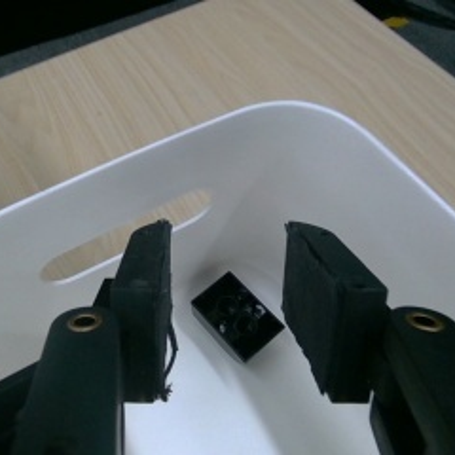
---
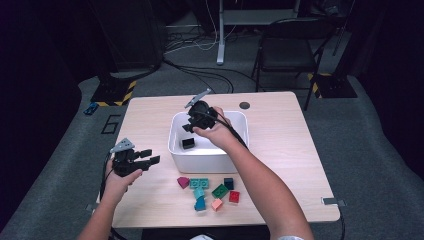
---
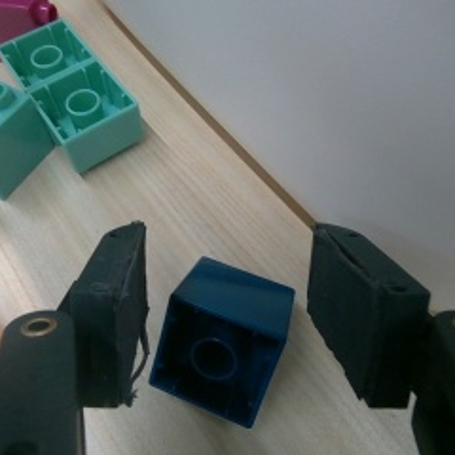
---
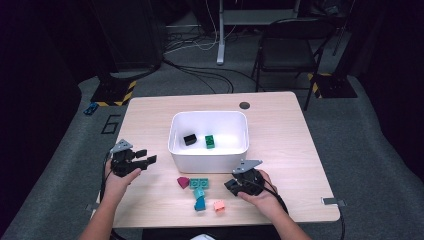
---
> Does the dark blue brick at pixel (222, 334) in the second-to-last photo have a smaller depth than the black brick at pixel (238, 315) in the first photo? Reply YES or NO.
YES
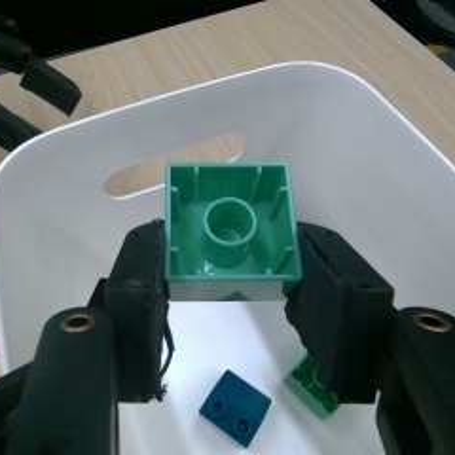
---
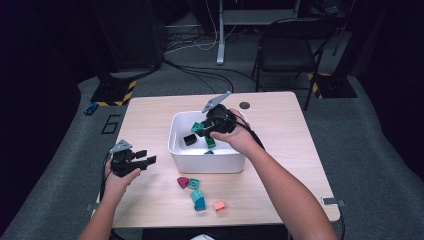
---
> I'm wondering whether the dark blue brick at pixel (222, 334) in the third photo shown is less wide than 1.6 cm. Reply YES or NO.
NO
